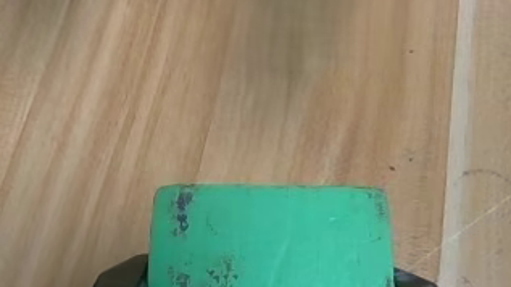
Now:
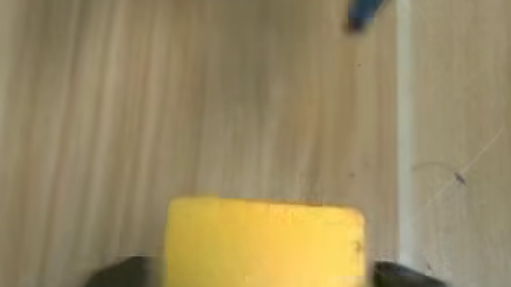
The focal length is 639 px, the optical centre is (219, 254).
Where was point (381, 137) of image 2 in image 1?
[429, 133]
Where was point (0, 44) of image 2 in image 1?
out of view
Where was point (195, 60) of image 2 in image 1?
[220, 14]
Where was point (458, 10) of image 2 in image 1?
out of view
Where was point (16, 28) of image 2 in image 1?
out of view
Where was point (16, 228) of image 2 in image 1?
out of view
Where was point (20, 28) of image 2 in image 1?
out of view
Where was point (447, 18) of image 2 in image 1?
out of view
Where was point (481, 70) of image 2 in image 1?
out of view
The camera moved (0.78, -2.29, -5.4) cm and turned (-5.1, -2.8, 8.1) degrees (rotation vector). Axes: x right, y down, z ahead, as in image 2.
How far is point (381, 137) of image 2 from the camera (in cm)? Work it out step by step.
Match in image 1: (429, 133)
Lens distortion: small
With the camera's turn undone = (429, 133) rotated by (5.1, 2.8, -8.1) degrees = (445, 38)
Parallax in y = 38 − 137 = -99 px
Pixels from centre = 38 − 254 = -216 px
Depth = (focal length × move down − pixels from centre × move ahead) ÷ parallax = (639 × (-2.29) − (-216) × (-5.4)) ÷ (-99) = (-1463.31 − 1166.4) ÷ (-99) = -2629.71 ÷ (-99) = 26.6 cm
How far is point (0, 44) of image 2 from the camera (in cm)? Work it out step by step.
Match in image 1: out of view, so can't triangulate
Depth by eye ≈ 27.8 cm
